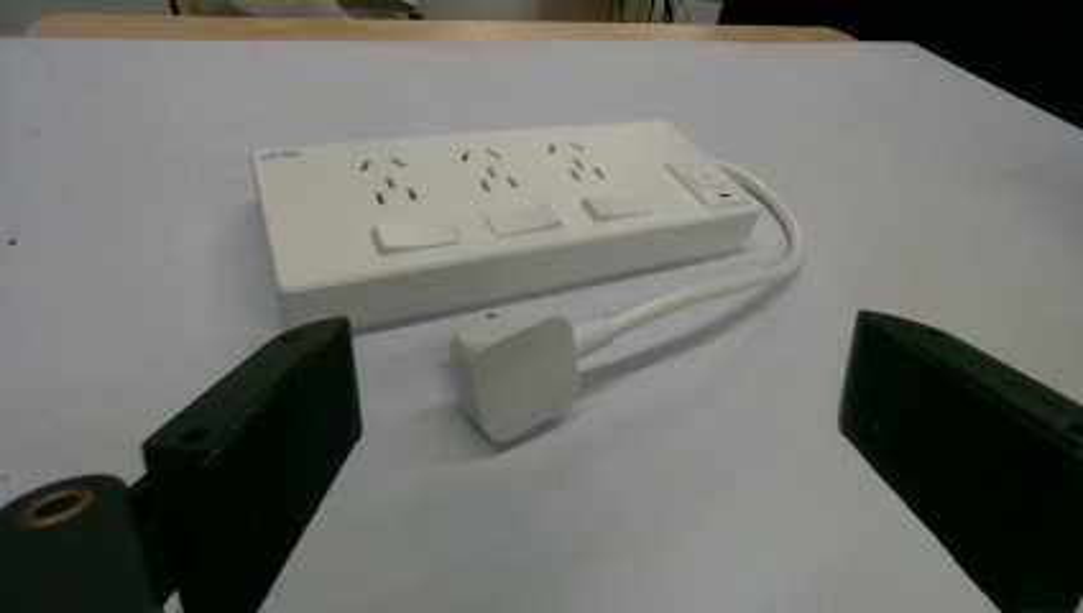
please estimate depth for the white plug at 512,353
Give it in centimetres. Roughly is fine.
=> About 16 cm.
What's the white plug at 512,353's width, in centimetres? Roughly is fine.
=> About 4 cm.
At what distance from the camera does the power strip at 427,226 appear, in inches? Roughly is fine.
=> About 8 in.
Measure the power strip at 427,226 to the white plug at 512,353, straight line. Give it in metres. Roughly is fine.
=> About 0.07 m.
